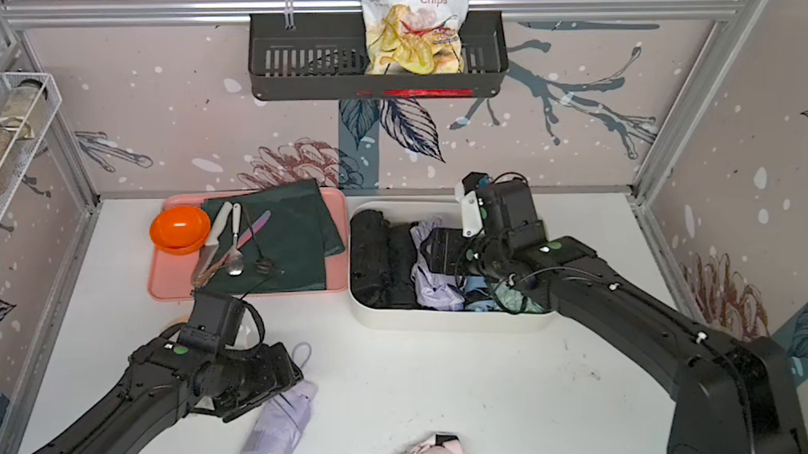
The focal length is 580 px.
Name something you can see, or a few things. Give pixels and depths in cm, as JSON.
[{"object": "black sleeved umbrella", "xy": [369, 228], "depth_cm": 104.0}, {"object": "iridescent ornate butter knife", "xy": [212, 272], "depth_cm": 110.0}, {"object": "dark metal spoon", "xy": [263, 264], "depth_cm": 109.4}, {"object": "dark green cloth napkin", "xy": [274, 240], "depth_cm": 114.7}, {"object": "white handled knife", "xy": [210, 248], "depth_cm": 113.4}, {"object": "pink plastic tray", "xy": [190, 199], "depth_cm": 122.1}]
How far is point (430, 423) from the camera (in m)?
0.916
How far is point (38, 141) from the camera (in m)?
0.882
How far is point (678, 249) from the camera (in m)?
1.172
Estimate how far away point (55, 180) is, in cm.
116.6
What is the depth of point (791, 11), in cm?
91.7
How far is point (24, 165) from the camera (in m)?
0.845
